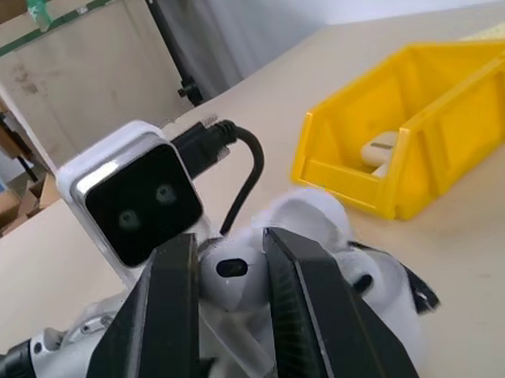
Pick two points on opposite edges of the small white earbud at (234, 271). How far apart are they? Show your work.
Real span ≈ 1.5 cm
Opposite edges: (234, 240), (234, 311)
Span in pixels = 311 − 240 = 71 px
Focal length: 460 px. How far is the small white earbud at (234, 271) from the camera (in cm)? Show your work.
Distance from the camera = focal length × real span / span in pixels = 460 × 1.5 / 71 = 9.7 cm
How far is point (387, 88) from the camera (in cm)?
44.3
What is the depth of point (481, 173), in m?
0.359
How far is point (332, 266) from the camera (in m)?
0.077
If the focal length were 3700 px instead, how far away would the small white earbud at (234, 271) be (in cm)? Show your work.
Distance from the camera = focal length × real span / span in pixels = 3700 × 1.5 / 71 = 78.2 cm
